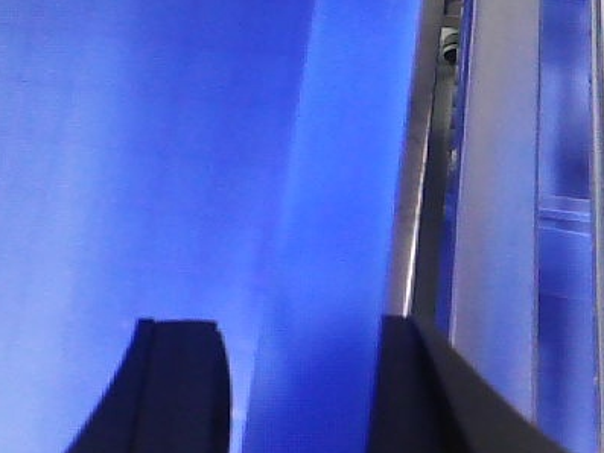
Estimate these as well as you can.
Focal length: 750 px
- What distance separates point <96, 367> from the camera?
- 25.8 cm.
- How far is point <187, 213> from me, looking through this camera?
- 27.1 cm.
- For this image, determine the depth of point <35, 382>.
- 25.9 cm.
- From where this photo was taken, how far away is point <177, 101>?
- 28.1 cm.
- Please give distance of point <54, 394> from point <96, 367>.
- 1.7 cm.
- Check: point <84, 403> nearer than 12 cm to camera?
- Nope.
